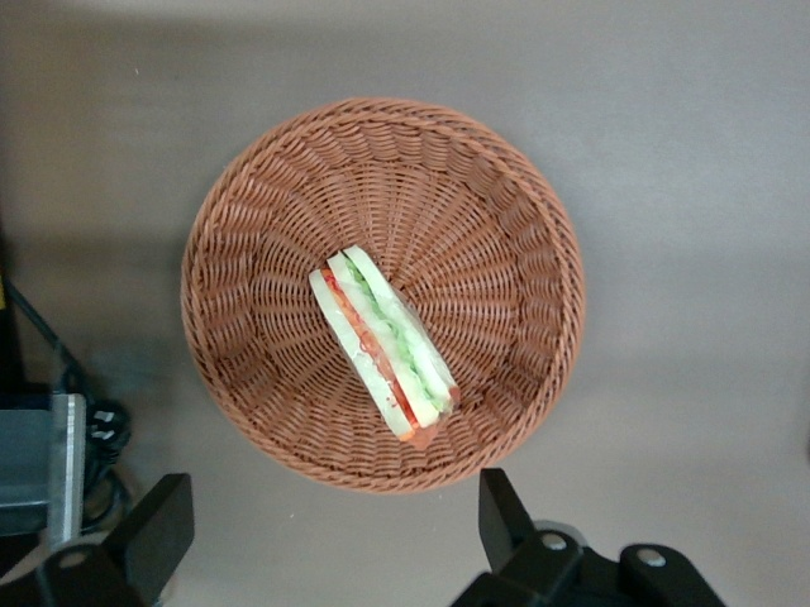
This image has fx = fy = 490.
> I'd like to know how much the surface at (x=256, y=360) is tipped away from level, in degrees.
56
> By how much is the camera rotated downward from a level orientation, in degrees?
78
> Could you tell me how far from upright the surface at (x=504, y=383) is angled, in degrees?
27
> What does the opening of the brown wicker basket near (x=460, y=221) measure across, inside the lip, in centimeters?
27.3
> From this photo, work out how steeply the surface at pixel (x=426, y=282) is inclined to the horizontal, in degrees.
2
